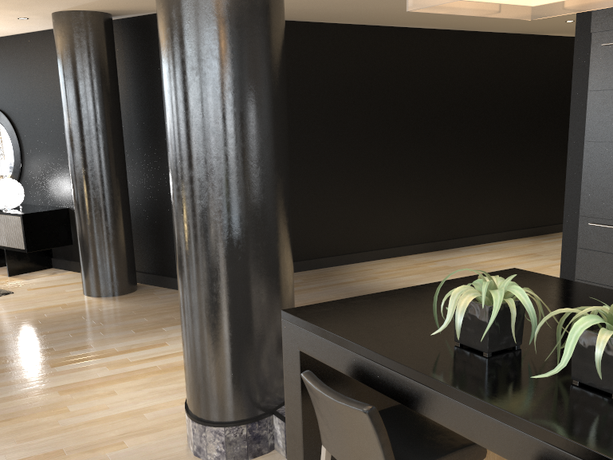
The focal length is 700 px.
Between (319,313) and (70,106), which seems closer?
(319,313)

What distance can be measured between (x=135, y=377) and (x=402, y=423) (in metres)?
3.03

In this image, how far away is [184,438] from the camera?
3882 millimetres

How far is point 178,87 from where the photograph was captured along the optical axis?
11.0 feet

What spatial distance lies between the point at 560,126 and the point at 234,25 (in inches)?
310

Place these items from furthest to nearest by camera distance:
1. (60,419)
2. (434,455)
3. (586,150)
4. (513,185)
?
1. (513,185)
2. (586,150)
3. (60,419)
4. (434,455)

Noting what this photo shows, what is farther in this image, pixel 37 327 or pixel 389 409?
pixel 37 327

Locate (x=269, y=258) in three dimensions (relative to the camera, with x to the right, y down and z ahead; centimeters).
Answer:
(-19, 15, 359)

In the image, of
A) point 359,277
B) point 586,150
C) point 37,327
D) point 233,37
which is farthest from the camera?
point 359,277

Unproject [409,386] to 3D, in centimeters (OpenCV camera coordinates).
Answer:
(28, 43, 189)

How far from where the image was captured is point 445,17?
308 inches

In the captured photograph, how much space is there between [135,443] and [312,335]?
1982 millimetres

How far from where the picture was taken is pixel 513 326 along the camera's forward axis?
1.92 meters

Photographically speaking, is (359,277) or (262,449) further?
(359,277)

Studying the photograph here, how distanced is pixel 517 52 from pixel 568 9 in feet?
24.8

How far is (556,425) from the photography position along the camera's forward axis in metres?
1.50

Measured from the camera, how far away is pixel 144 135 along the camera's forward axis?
741cm

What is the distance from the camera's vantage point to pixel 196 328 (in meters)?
3.51

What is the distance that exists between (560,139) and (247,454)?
26.3 ft

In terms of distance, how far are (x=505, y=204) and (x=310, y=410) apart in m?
7.82

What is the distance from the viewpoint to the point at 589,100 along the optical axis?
4.95m

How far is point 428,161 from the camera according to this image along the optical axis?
8946mm

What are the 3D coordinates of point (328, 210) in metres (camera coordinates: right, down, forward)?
(0.26, -0.23, 8.28)
